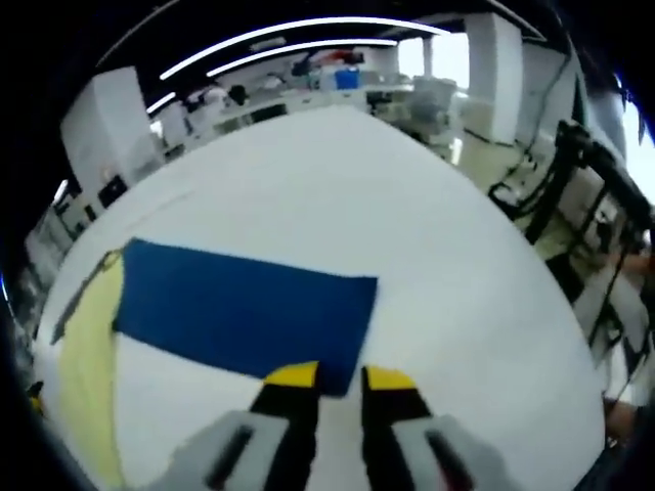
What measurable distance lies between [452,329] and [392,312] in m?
0.045

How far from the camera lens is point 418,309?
141 mm

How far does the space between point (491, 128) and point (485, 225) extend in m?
3.673

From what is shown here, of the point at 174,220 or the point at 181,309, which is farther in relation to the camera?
the point at 174,220

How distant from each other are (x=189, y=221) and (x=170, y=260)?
0.269ft

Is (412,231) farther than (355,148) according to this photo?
No

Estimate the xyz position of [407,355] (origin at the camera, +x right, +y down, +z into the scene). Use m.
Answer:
(0.045, 0.058, 0.122)

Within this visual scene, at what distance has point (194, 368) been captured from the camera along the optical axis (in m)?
0.127

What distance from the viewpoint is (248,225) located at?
0.763 feet

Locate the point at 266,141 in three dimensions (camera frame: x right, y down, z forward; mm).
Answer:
(-186, -323, 482)

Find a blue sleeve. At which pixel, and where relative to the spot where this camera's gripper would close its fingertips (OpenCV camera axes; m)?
(246, 312), offset (-0.083, -0.016, 0.029)

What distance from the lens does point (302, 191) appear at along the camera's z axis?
264mm

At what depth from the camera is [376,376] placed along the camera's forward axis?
94mm

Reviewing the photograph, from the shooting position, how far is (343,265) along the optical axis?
0.176 meters

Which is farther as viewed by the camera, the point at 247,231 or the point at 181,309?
the point at 247,231

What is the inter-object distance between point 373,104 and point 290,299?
2953 millimetres

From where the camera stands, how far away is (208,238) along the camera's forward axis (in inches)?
9.08

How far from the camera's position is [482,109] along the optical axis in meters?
2.027
